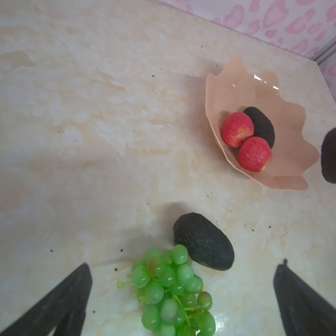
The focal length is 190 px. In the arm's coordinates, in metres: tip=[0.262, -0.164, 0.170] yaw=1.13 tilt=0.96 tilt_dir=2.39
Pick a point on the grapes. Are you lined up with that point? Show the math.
Grapes: at (171, 290)
Where the gripper would land if it went straight down: (130, 267)
Error right in the picture ~ 0.042 m
Error up in the picture ~ -0.021 m
Picture right, in the arm's axes = (cos(yaw), sin(yaw)) = (cos(1.13), sin(1.13)) = (0.427, 0.904)
Picture up, in the arm's axes = (-sin(yaw), cos(yaw)) = (-0.904, 0.427)
Move = error right * picture right + error up * picture up = 0.042 * (0.427, 0.904) + (-0.021) * (-0.904, 0.427) = (0.037, 0.029) m
Target = tip + move = (0.262, -0.164) + (0.037, 0.029) = (0.299, -0.135) m
Distance to move = sqrt(0.037**2 + 0.029**2) = 0.047 m
Lined up (within 0.02 m)? 0.047 >= 0.02, so no
